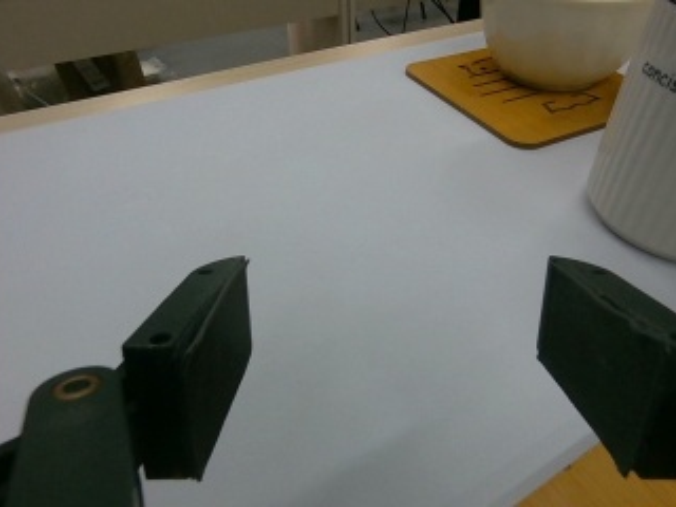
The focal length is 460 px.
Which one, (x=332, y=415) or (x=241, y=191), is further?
(x=241, y=191)

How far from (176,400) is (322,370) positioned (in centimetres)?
9.9

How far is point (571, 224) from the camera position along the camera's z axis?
8.53 inches

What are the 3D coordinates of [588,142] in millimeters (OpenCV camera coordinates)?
(153, -68, 271)

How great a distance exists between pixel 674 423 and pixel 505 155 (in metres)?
0.219

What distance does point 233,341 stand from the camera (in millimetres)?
90

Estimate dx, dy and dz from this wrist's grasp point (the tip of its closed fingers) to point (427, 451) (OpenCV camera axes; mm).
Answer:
(13, 55, 29)

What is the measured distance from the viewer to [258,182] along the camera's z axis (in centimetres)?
25.1

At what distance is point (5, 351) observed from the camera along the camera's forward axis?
177 mm

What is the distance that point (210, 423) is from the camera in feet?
0.259

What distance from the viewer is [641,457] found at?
0.228 feet

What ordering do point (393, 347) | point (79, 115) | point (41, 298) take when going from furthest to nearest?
point (79, 115) > point (41, 298) > point (393, 347)

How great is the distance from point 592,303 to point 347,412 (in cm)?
9.5

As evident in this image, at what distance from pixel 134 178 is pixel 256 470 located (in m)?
0.183

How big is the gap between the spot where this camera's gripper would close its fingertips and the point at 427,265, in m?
0.092

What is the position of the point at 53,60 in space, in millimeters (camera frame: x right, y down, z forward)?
(-843, -575, 1381)

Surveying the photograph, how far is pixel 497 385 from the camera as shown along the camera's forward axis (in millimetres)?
156

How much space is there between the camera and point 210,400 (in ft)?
0.258

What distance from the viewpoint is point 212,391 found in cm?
7.9

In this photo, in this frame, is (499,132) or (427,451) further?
(499,132)

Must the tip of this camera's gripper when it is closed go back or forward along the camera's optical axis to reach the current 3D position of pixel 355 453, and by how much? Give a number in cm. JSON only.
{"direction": "forward", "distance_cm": 3.0}

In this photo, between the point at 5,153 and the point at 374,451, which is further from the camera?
the point at 5,153

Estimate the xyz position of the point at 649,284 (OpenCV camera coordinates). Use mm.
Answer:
(132, 13, 187)

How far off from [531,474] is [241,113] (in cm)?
26.9

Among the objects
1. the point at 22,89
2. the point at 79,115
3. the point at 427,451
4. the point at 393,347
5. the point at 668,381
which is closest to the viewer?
the point at 668,381

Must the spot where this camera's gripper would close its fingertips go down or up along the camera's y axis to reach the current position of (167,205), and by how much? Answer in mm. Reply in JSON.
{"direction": "up", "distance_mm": 31}

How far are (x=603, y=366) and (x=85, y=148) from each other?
0.299 meters
